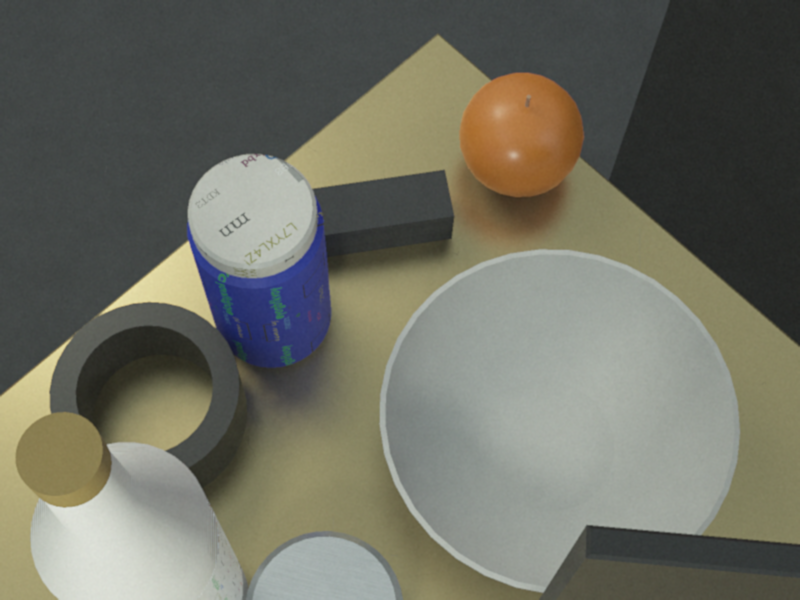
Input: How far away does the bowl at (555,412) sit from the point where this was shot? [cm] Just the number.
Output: 77.3
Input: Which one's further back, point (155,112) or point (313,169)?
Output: point (155,112)
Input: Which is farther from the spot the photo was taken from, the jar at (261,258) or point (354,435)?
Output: point (354,435)
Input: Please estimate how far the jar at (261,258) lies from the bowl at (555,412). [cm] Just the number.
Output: 21.8
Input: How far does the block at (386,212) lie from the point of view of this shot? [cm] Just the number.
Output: 79.1
